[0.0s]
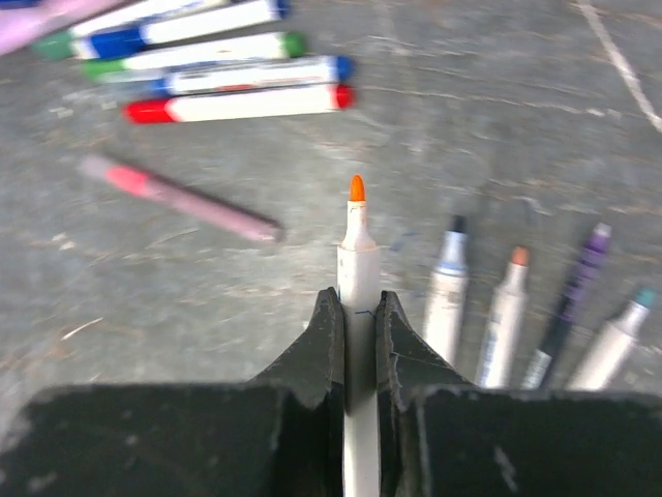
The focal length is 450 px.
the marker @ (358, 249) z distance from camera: 0.12 m.
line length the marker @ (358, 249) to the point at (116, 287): 0.21 m.
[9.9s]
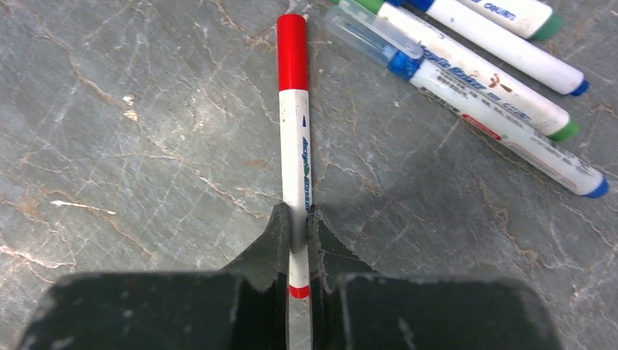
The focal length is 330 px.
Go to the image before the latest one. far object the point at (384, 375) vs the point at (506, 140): The point at (506, 140).
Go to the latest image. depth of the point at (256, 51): 0.15 m.
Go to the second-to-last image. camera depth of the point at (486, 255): 0.20 m.
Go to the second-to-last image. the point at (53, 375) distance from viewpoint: 0.31 m.
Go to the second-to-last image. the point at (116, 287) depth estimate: 0.28 m.
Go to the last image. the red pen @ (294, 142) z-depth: 0.14 m.
